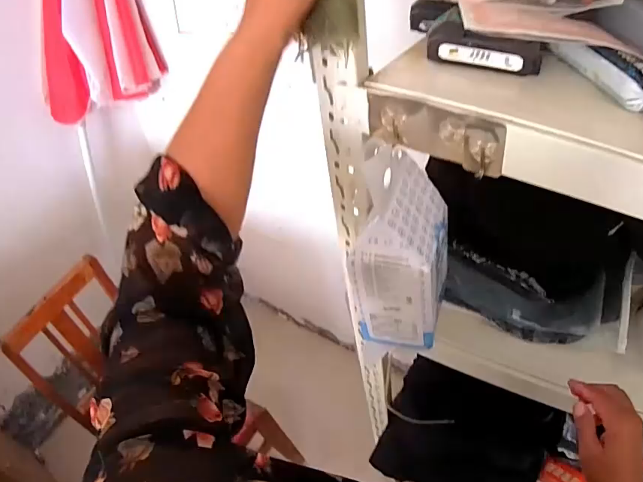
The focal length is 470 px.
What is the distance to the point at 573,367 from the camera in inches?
21.42

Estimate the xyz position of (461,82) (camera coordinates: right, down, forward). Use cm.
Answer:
(13.8, -15.7, 42.8)

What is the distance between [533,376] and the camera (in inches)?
21.96

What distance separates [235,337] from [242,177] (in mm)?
134

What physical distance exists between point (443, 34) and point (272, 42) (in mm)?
191

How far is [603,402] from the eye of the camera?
1.240ft

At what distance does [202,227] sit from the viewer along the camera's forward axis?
0.33 metres

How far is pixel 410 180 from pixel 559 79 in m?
0.19

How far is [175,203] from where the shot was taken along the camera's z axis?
0.32 m

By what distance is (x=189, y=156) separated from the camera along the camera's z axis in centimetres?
32.6

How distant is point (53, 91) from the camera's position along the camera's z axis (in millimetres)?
1182

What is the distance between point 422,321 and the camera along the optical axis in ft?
1.63

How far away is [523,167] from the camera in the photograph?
0.35 meters

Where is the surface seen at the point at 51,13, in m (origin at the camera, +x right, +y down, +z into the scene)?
(-0.768, -0.583, 0.999)

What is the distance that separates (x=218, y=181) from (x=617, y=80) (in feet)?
1.15

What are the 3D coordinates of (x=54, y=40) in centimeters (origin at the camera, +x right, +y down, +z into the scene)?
(-76.6, -52.2, 104.4)

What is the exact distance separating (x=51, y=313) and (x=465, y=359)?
0.95 meters
